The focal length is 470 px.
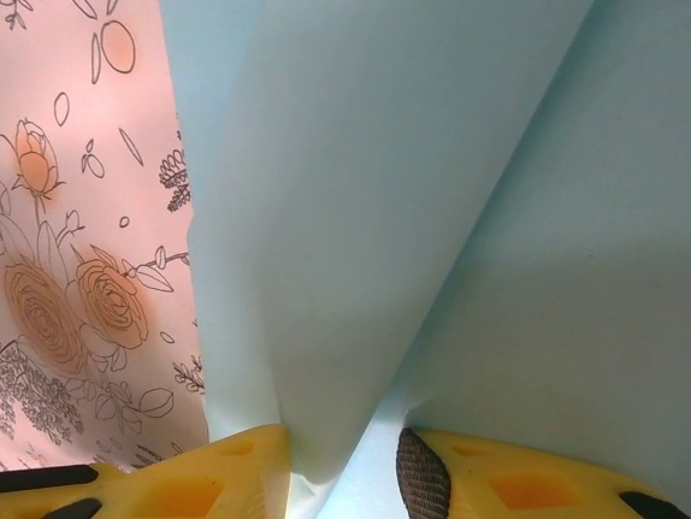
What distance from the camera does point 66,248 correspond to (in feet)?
0.409

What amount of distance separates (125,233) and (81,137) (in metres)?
0.023

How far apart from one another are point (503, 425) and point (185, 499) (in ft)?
0.170

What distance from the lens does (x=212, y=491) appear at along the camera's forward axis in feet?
0.229

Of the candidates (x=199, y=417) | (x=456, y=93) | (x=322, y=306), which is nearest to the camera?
(x=456, y=93)

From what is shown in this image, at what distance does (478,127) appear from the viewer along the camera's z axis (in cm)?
6.1

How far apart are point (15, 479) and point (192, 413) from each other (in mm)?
43

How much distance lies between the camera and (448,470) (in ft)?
0.230

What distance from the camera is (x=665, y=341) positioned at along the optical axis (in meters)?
0.060

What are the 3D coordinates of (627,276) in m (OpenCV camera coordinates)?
(0.036, 0.002, 0.059)

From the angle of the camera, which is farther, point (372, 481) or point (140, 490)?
point (372, 481)

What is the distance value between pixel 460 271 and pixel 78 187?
9.2 centimetres

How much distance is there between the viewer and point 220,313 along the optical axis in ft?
0.329

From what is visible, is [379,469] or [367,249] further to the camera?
[379,469]

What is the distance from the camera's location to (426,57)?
0.060 meters

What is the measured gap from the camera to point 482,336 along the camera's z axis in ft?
0.240

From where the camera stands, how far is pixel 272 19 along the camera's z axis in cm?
7.0

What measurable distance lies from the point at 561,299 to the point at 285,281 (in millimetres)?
46

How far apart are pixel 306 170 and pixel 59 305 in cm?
10.4

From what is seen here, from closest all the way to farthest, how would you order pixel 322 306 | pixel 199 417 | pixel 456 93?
pixel 456 93 → pixel 322 306 → pixel 199 417

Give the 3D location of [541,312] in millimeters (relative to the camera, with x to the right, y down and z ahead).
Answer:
(28, 8, 67)

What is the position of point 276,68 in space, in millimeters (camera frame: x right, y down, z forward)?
(-11, -29, 72)

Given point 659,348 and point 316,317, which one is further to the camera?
point 316,317
